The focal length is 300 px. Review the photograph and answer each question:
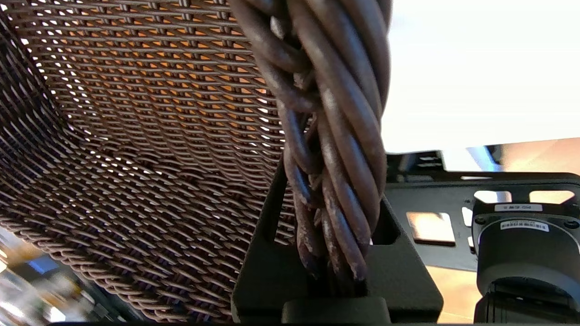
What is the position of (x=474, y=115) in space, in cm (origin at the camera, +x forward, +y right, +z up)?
(32.2, 20.2, 5.2)

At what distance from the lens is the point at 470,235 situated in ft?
1.178

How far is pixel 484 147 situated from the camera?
33.3cm

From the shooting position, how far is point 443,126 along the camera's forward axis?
0.344m

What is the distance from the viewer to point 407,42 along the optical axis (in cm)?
31.7

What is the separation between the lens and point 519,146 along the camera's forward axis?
0.316m

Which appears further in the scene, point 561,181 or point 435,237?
point 435,237

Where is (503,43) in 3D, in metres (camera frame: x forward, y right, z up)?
(0.280, 0.202, 0.113)

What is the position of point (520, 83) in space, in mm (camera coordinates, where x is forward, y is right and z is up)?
(289, 226, 78)

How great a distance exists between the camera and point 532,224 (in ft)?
0.959

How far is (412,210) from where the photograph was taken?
38.3 cm

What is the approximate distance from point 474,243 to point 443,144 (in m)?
0.120

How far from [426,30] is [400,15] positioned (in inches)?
1.23

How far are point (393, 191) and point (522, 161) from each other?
0.140 metres

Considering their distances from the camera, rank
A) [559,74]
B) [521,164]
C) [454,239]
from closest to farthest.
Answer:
[559,74] → [521,164] → [454,239]

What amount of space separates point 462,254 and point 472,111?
0.606 feet

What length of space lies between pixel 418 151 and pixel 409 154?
13 millimetres

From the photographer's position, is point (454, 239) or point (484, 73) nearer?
point (484, 73)

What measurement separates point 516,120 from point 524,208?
91mm

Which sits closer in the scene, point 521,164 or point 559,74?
point 559,74

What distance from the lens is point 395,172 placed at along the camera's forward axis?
1.268 ft

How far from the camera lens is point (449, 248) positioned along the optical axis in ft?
1.264

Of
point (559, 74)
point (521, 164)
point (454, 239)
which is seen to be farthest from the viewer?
point (454, 239)
